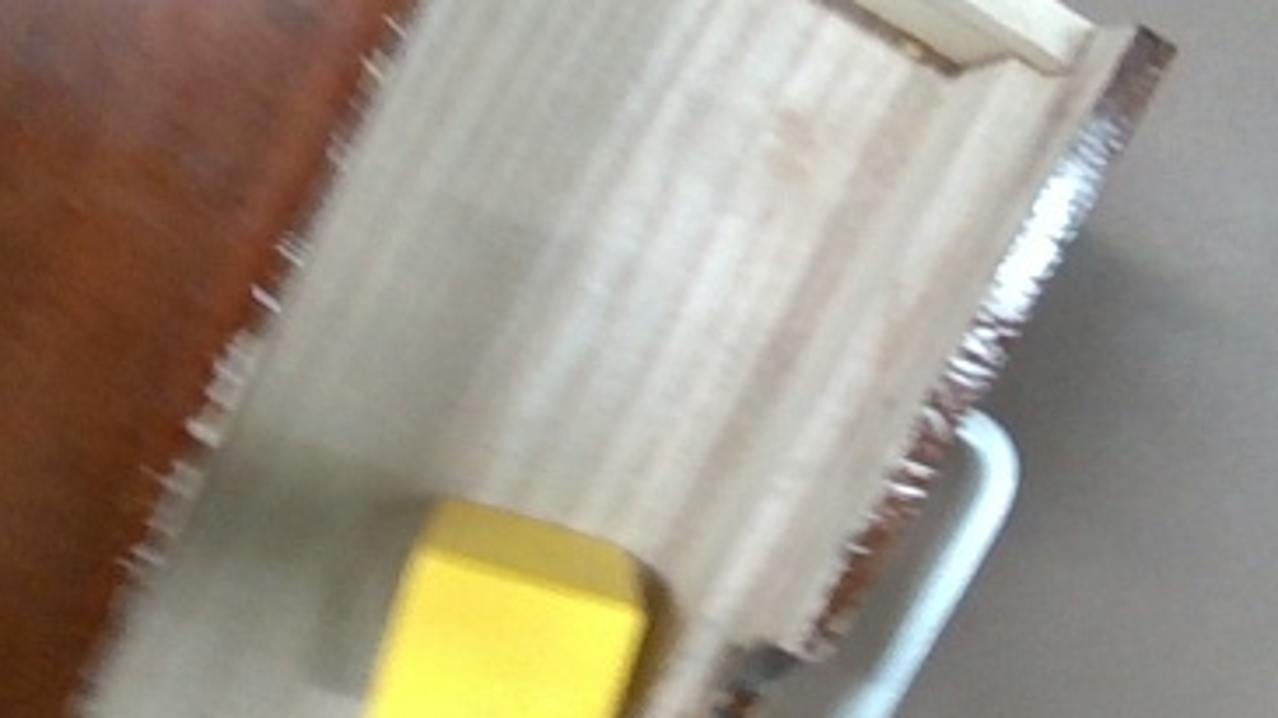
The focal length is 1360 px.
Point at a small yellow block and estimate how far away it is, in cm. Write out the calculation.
Pixel: (519, 618)
Opposite edges: (388, 621), (624, 688)
Apparent span = √((624 − 388)² + (688 − 621)²) = 245 px
True span ≈ 5.1 cm
Distance from the camera = focal length × true span ÷ apparent span = 1360 × 5.1 ÷ 245 = 28.3 cm
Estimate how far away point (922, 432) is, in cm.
26.5
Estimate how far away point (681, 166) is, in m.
0.319
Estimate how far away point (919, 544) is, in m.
0.317
